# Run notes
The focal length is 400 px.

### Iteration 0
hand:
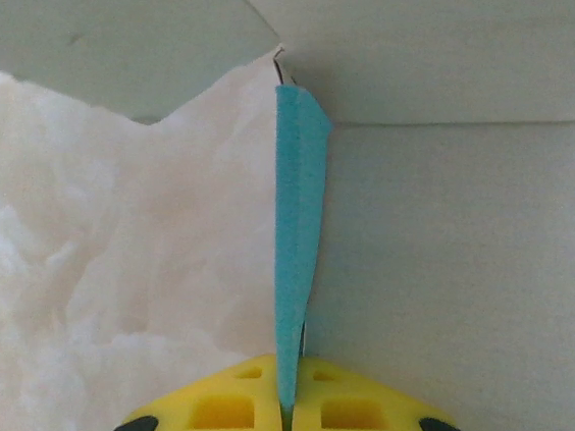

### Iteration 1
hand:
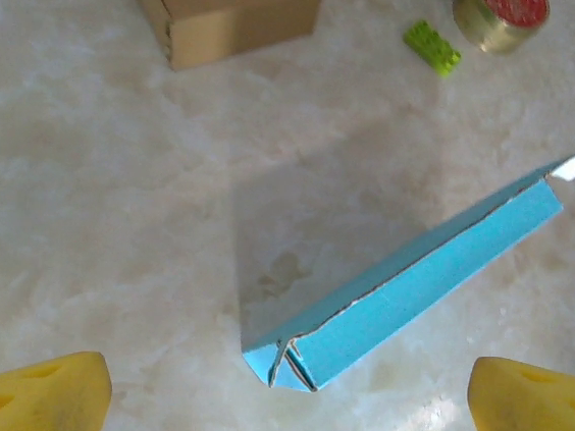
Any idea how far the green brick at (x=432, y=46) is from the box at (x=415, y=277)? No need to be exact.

328 mm

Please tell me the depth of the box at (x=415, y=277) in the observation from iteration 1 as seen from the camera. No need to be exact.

205 mm

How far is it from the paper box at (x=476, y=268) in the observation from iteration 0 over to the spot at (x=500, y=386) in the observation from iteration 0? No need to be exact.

24 mm

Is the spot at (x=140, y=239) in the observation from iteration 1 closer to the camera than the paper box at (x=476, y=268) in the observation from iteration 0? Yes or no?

No

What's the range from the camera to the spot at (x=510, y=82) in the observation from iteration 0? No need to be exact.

70 mm

